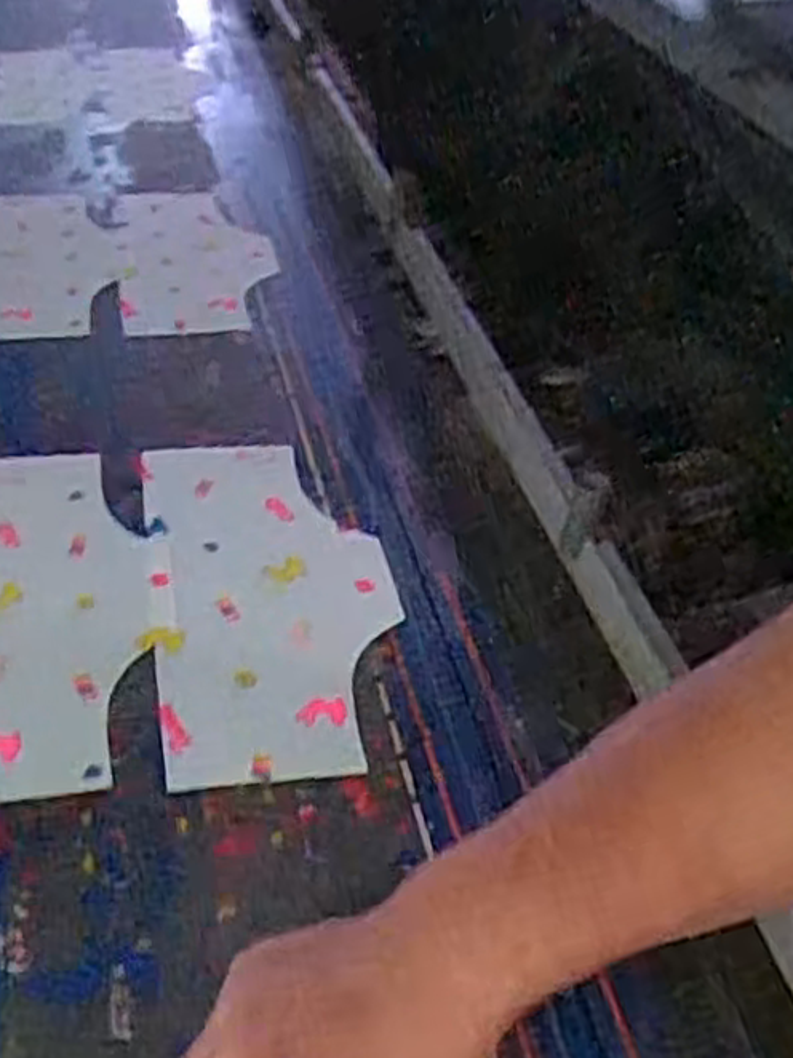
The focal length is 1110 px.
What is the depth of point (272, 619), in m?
0.70
